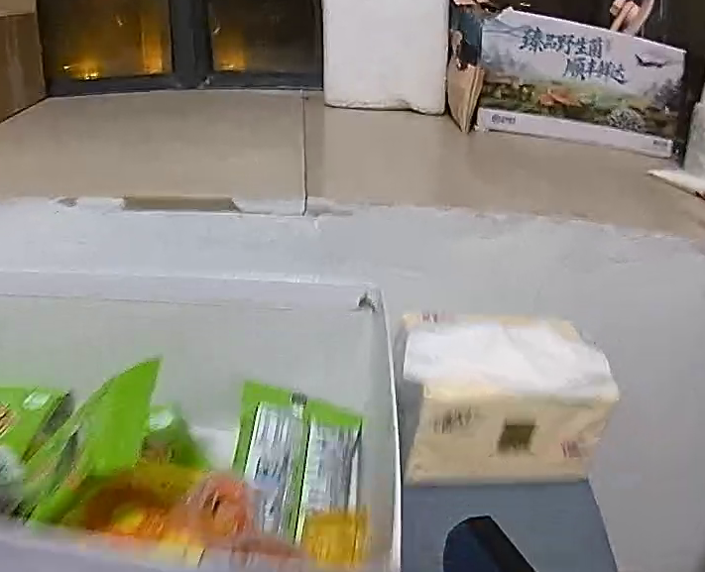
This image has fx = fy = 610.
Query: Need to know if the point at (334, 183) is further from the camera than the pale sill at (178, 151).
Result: no
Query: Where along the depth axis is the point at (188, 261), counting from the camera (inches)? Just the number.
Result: 18.3
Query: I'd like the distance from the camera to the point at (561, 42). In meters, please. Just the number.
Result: 0.692
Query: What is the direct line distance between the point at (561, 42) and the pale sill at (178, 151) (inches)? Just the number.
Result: 19.2
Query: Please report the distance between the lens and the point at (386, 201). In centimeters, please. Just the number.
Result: 46.8
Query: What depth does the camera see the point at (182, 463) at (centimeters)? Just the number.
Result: 34.3
